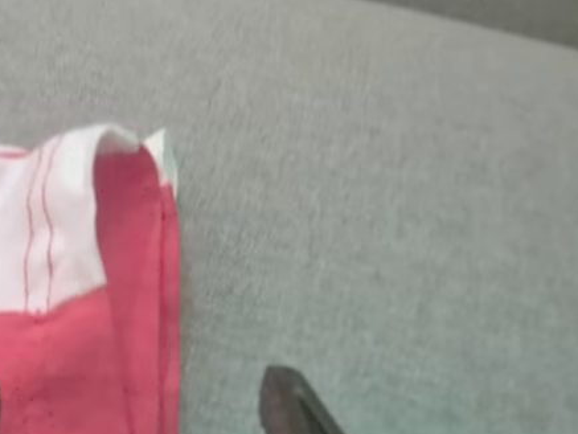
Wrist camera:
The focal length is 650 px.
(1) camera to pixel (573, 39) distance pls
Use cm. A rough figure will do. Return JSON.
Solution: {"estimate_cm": 41}
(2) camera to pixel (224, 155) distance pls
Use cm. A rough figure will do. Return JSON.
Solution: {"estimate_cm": 17}
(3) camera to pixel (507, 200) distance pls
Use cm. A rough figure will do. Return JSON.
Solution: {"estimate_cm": 18}
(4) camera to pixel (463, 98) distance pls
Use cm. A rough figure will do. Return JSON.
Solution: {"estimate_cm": 21}
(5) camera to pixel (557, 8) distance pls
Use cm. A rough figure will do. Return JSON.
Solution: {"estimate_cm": 41}
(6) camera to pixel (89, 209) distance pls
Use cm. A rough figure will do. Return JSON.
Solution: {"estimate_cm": 12}
